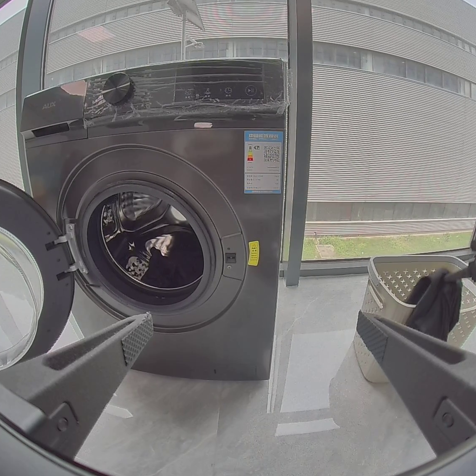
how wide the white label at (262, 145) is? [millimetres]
65 millimetres

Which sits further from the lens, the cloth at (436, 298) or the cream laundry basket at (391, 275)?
The cream laundry basket

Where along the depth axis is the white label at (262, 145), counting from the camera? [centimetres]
36.8 centimetres

